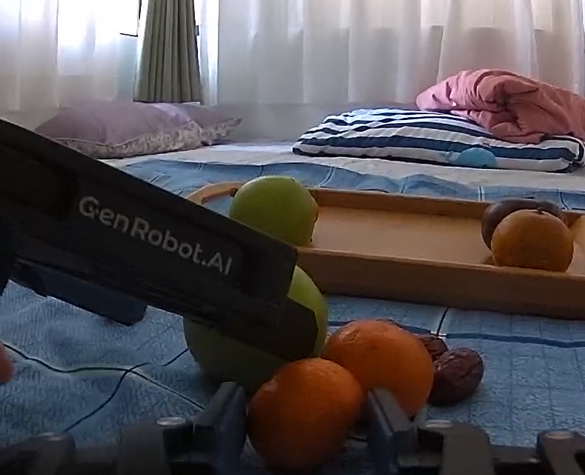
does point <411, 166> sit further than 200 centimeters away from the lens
no
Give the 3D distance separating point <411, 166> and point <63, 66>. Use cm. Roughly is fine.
Estimated: 108 centimeters.
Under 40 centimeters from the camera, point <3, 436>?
yes
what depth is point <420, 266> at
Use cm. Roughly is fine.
It's about 32 centimeters away.
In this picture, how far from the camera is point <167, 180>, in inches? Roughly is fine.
The depth is 29 inches.
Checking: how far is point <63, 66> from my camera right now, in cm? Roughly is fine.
I'd estimate 153 centimeters.
